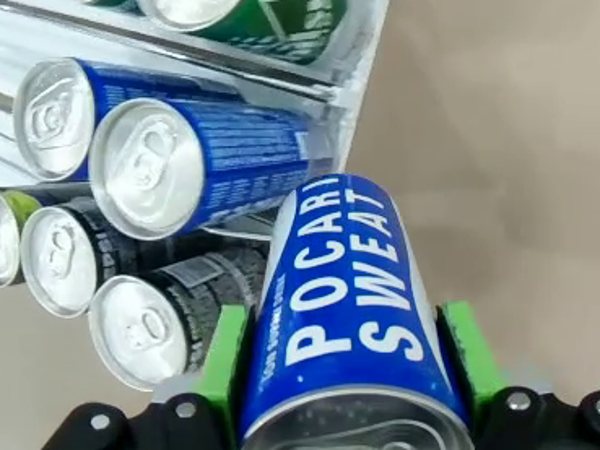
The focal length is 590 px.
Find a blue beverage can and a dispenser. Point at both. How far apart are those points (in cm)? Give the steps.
Blue beverage can: pixel (337, 315), depth ≈ 12.1 cm
Dispenser: pixel (365, 0), depth ≈ 30.3 cm
Gap in the image plane ≈ 12.1 cm
Depth gap = 30.3 - 12.1 = 18.2 cm
Straight-line distance = sqrt(gap in the image plane^2 + depth gap^2) = sqrt(12.1^2 + 18.2^2) = 21.9 cm
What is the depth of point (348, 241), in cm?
15.5
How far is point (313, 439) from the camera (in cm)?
10.2
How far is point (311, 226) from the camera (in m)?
0.17
